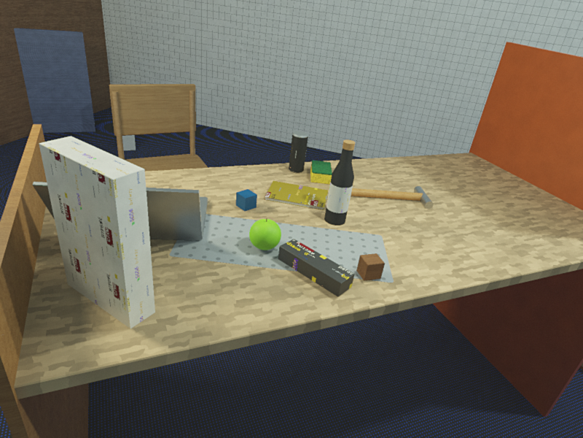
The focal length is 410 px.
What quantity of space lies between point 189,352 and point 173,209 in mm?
311

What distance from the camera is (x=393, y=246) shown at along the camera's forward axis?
1079 millimetres

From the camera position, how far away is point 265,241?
0.960 metres

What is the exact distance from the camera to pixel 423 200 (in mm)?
1299

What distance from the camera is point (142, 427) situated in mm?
1418

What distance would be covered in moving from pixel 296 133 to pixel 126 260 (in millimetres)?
834

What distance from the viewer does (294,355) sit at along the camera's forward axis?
1.761 metres

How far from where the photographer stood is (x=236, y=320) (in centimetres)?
78.8

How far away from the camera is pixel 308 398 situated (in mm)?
1588

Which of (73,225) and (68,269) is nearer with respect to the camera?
(73,225)

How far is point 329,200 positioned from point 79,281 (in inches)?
24.75

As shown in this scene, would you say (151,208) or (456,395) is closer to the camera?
(151,208)

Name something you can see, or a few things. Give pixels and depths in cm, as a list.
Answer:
- bottle (340,187): 108.3 cm
- hammer (396,195): 131.0 cm
- block (246,200): 113.9 cm
- can (298,152): 137.9 cm

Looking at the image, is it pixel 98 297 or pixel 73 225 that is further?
pixel 98 297

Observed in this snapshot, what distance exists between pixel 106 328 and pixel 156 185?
0.583 meters

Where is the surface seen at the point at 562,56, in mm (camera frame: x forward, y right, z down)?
(1422, 932, -558)

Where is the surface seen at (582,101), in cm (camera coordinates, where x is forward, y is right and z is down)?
(137.6, 97.0, -39.0)

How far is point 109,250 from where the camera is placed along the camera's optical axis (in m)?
0.676
